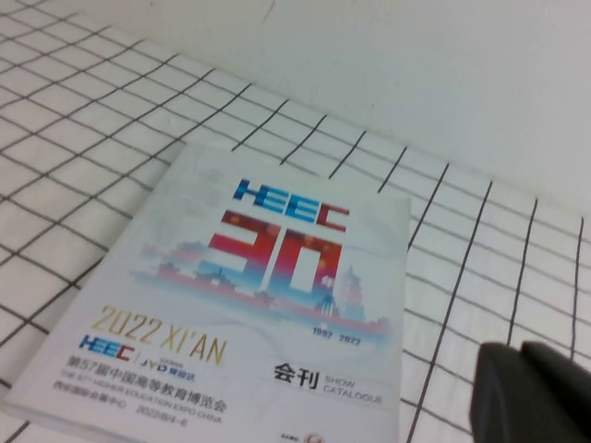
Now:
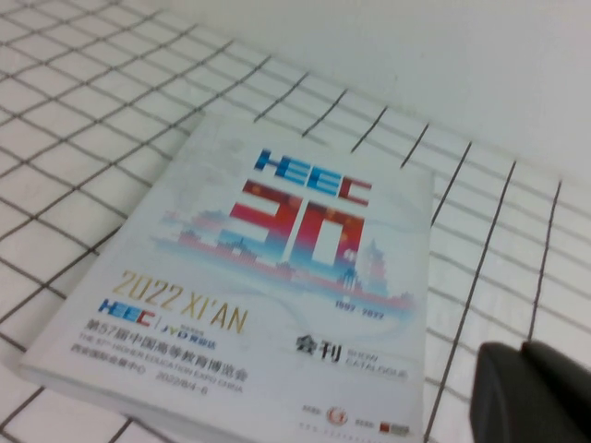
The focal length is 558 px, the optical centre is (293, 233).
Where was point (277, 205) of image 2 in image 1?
[255, 234]
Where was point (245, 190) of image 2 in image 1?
[223, 220]
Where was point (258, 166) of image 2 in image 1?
[236, 196]
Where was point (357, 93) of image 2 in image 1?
[337, 118]
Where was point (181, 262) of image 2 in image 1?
[161, 294]
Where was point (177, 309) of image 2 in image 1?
[157, 342]
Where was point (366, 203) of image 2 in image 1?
[343, 229]
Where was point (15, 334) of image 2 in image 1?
[0, 370]
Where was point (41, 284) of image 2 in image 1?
[23, 320]
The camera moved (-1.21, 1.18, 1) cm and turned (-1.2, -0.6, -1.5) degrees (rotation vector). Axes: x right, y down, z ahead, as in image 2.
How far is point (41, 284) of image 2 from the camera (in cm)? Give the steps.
In image 1: (23, 320)
Lens distortion: small
Without the rotation = (23, 320) rotated by (1.2, 0.6, 1.5) degrees = (29, 301)
Parallax in y = 301 - 284 = 17 px
Pixels from centre = 301 - 233 = 68 px
Depth = (focal length * move down - pixels from centre * move ahead) / parallax = (558 * 1.18 - 68 * 1) / 17 = (658.44 - 68) / 17 = 590.44 / 17 = 34.7 cm
